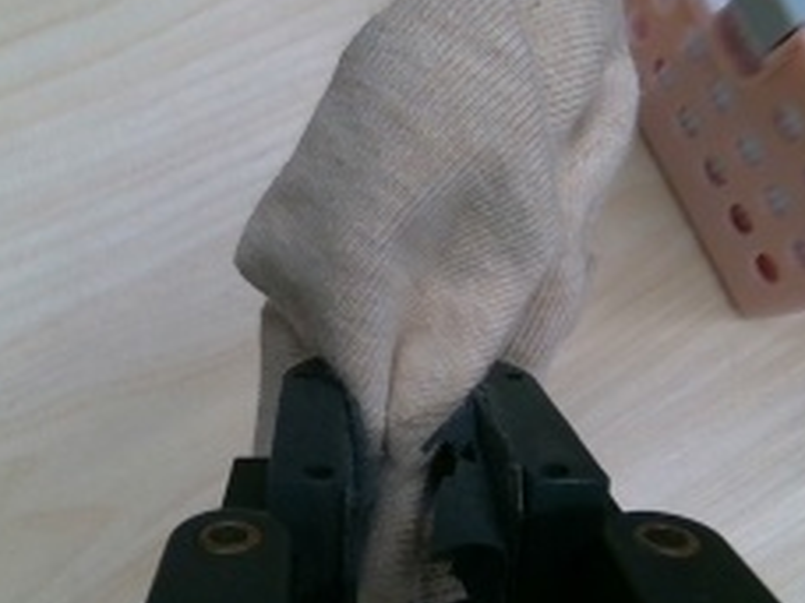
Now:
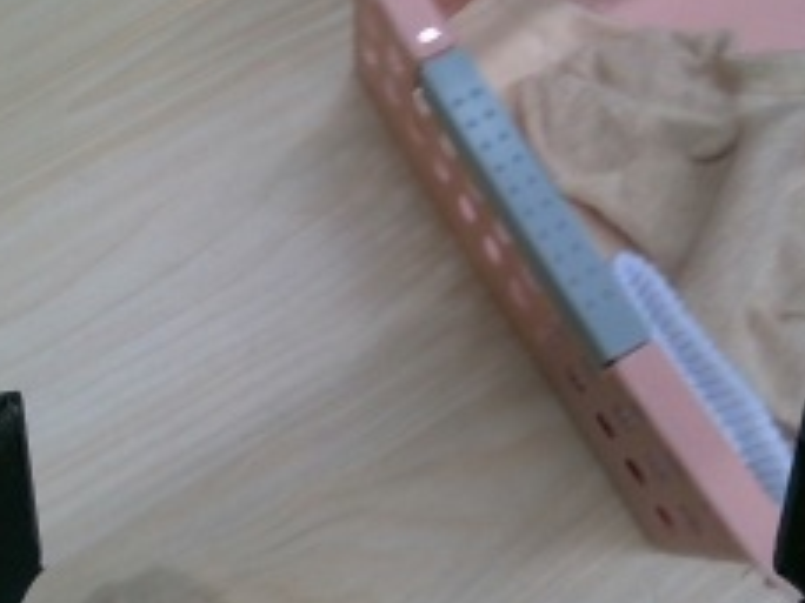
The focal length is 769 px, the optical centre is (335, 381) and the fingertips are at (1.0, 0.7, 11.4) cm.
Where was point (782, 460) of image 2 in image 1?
out of view
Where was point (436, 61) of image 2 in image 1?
out of view
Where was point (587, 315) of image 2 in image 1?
out of view
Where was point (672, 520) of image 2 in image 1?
[777, 266]
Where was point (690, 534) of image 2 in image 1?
[798, 278]
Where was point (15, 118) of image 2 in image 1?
out of view
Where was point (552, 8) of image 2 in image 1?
out of view
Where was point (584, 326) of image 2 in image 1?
out of view
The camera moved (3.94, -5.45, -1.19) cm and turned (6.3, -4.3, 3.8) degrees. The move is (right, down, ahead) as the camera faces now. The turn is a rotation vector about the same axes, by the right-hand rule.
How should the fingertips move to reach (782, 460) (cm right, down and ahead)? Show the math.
In image 1: out of view, so can't triangulate
Depth ≈ 16.2 cm
Right of the camera = (x − centre x) × depth / focal length = (782 − 335) × 16.2 / 769 = 9.4 cm
Down from the camera = (y − centre y) × depth / focal length = (460 − 381) × 16.2 / 769 = 1.7 cm
Offset = (right, down, depth) − fingertips = (9.4, 1.7, 16.2) − (1.0, 0.7, 11.4) = (8.4, 1.0, 4.8) cm
Between the fingers? no
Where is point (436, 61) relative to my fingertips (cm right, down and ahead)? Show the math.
In image 1: out of view, so can't triangulate
Depth ≈ 17.2 cm
Right of the camera = (x − centre x) × depth / focal length = (436 − 335) × 17.2 / 769 = 2.3 cm
Down from the camera = (y − centre y) × depth / focal length = (61 − 381) × 17.2 / 769 = -7.2 cm
Offset = (right, down, depth) − fingertips = (2.3, -7.2, 17.2) − (1.0, 0.7, 11.4) = (1.3, -7.9, 5.8) cm
Between the fingers? no
